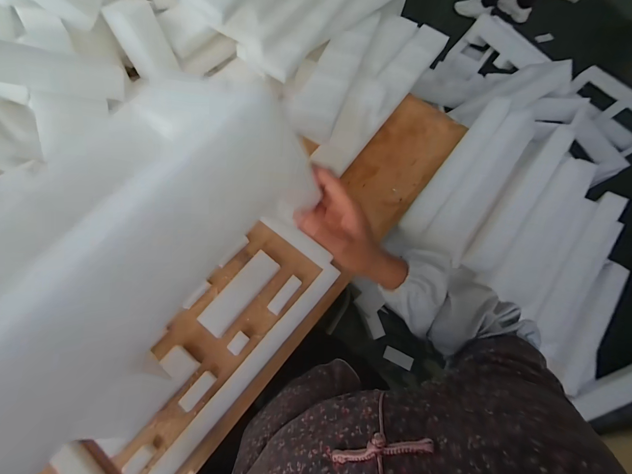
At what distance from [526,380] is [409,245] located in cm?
40.0

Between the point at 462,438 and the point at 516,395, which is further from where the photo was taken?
the point at 516,395

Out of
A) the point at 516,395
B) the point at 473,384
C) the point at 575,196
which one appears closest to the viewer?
the point at 516,395

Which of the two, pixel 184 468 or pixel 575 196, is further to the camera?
pixel 575 196

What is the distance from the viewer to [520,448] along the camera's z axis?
0.164 m

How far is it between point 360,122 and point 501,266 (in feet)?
1.521

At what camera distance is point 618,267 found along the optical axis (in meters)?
0.914

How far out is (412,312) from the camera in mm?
328

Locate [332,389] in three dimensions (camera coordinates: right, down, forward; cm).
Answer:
(2.7, 24.2, 44.6)

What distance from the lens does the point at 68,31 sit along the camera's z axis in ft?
1.524

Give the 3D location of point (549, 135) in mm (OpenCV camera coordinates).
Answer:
(612, -265, 738)

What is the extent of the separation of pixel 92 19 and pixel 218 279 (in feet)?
1.633

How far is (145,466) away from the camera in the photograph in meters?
0.443

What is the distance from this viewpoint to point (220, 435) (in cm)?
47.2

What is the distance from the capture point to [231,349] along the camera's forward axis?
1.635ft

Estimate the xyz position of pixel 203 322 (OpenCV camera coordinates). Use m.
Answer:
(-0.201, 0.153, 0.502)

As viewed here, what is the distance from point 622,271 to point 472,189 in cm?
68.0

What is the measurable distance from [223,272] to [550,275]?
0.742m

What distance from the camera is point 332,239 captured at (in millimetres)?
280

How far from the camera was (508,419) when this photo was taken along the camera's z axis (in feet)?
0.664

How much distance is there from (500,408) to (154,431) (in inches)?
20.13

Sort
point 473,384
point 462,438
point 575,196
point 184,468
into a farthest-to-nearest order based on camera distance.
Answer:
1. point 575,196
2. point 184,468
3. point 473,384
4. point 462,438

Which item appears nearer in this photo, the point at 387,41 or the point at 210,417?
the point at 210,417
